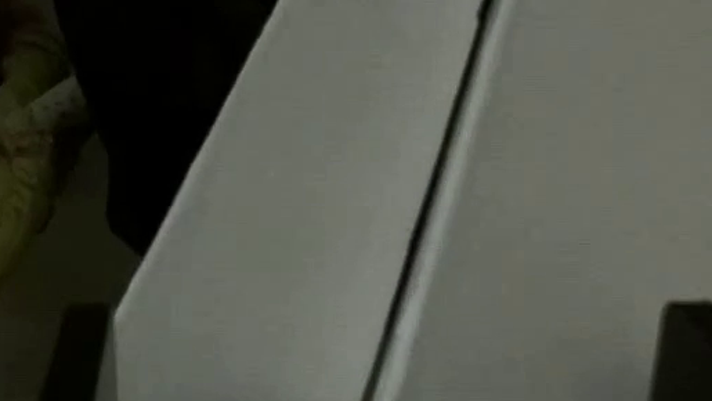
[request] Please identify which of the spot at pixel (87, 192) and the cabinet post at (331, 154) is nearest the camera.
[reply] the cabinet post at (331, 154)
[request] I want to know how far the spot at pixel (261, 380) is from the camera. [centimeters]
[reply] about 17.2 cm
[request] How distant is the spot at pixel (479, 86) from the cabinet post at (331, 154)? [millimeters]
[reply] about 35 mm
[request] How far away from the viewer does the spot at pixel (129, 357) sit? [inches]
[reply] about 6.6 in
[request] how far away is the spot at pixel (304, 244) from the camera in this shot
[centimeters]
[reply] about 19.1 cm
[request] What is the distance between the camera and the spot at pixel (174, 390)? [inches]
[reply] about 6.6 in
